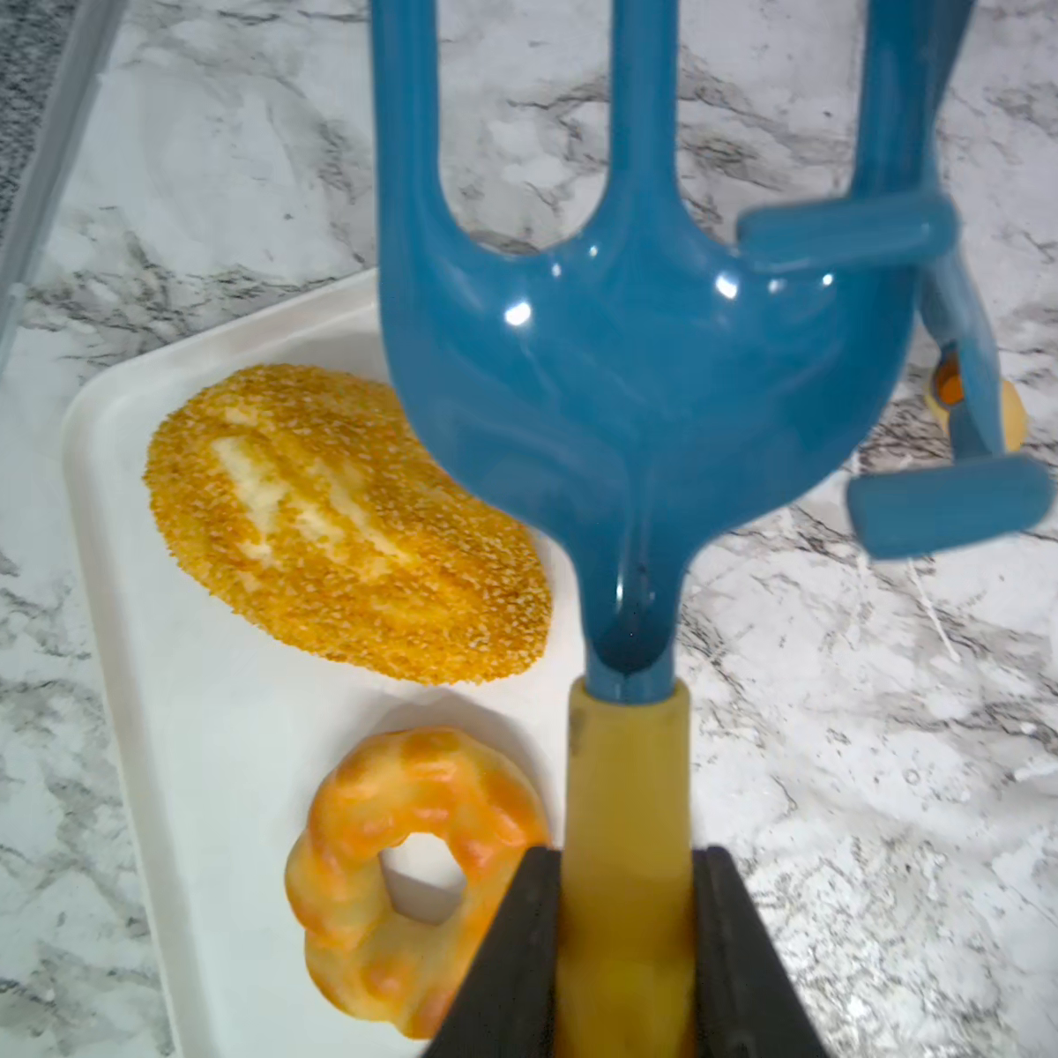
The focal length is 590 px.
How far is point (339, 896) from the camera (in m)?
0.214
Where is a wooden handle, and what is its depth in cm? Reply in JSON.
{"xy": [629, 923], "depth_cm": 7.1}
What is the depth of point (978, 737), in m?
0.229
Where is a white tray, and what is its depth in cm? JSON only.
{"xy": [235, 718], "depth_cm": 24.6}
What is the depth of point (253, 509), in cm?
19.4
